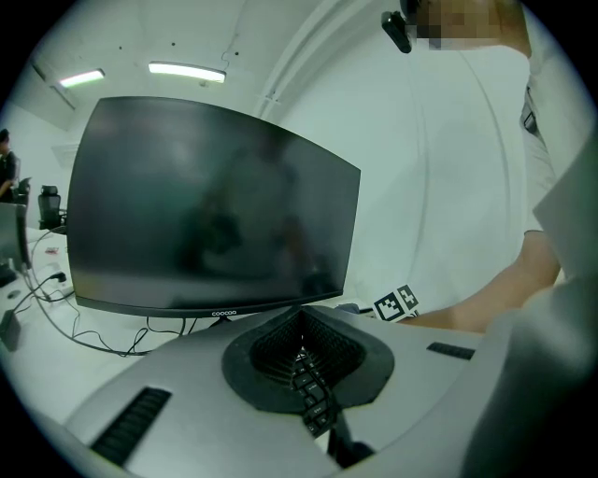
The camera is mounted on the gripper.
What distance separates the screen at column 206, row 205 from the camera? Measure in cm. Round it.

19

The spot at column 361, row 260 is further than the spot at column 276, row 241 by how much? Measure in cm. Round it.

36

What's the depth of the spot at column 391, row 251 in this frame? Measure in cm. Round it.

50

